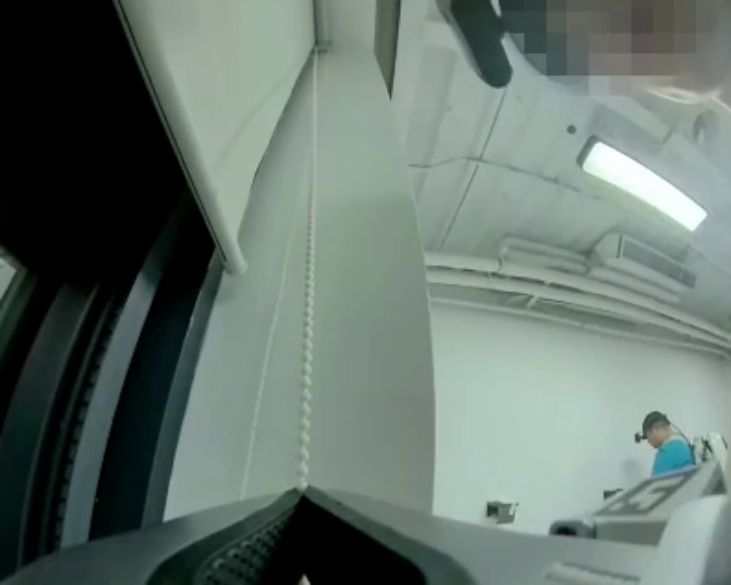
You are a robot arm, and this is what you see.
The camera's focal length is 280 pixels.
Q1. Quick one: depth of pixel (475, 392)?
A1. 6.6 feet.

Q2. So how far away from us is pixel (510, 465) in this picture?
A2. 5.7 feet.

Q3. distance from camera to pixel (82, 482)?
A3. 0.3 feet.

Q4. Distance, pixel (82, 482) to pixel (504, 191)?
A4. 7.3 feet.

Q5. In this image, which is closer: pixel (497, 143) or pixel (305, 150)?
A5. Pixel (305, 150).

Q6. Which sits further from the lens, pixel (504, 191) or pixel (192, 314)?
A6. Pixel (504, 191).

